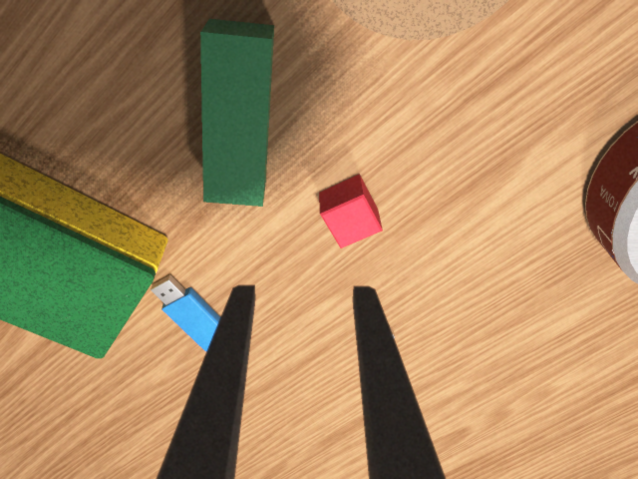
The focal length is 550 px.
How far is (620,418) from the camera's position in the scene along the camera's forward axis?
0.346 metres

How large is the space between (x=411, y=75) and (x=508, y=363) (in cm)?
18.3

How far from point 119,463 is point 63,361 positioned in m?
0.096

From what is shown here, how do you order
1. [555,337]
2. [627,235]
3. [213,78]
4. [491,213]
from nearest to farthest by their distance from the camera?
1. [213,78]
2. [627,235]
3. [491,213]
4. [555,337]

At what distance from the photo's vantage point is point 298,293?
0.283 meters

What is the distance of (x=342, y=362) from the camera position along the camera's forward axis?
1.023 feet

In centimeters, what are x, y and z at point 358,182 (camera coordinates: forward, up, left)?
(23.8, 2.5, -1.7)

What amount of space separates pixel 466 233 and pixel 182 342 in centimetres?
16.2

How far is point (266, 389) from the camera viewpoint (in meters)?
0.323

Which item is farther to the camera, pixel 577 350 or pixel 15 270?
pixel 577 350

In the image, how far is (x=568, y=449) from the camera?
14.27 inches

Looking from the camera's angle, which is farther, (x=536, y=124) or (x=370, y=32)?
(x=536, y=124)

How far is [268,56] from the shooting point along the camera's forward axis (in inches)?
7.66

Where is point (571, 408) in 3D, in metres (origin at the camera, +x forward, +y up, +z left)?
(0.339, -0.105, -0.157)

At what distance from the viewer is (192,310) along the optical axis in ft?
0.913

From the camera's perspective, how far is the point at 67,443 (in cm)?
34.7

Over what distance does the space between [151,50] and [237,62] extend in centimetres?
4.2
